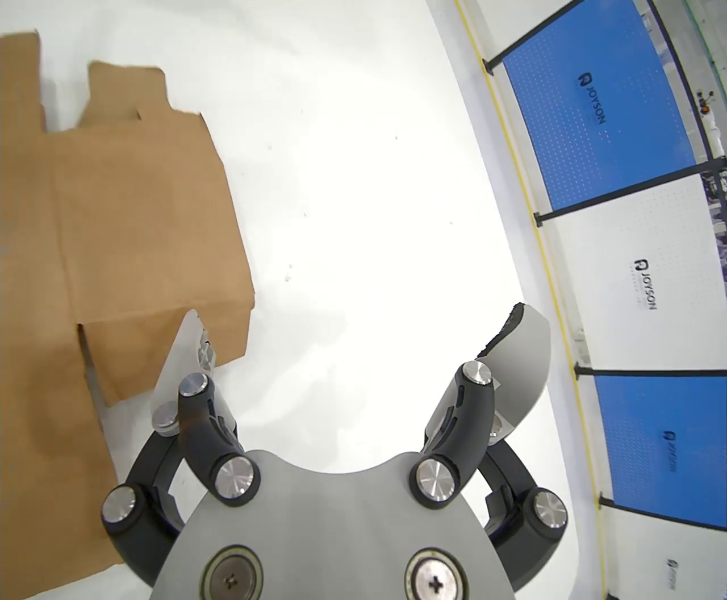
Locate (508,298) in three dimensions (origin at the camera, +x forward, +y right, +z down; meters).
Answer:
(0.361, 0.219, 0.009)

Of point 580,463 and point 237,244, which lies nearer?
point 237,244

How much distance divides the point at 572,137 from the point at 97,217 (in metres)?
2.827

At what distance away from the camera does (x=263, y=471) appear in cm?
6.1

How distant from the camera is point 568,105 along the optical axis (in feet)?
6.147

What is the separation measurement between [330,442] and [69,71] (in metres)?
0.276

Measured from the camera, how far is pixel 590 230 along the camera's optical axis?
2.003 m

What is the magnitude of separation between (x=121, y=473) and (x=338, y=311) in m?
0.149

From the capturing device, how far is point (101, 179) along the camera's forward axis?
4.67 inches

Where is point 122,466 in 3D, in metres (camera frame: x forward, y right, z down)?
(0.124, -0.106, 0.084)

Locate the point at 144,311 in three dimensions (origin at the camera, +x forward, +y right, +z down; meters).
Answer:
(0.117, -0.088, 0.009)

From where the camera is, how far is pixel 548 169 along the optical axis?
83.40 inches

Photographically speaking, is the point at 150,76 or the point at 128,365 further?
the point at 150,76

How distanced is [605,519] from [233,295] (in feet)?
12.970

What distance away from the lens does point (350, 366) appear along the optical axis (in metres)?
0.208

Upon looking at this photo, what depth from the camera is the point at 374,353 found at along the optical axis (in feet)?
0.728

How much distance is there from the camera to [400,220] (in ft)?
0.865

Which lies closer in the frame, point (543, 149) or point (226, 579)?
point (226, 579)

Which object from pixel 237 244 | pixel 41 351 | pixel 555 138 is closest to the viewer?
pixel 41 351

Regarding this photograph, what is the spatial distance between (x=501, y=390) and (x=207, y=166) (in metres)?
0.175

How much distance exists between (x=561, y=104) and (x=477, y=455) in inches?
112.75

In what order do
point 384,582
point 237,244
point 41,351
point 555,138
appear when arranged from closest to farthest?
point 384,582
point 41,351
point 237,244
point 555,138

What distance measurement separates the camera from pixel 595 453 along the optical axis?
7.396 feet
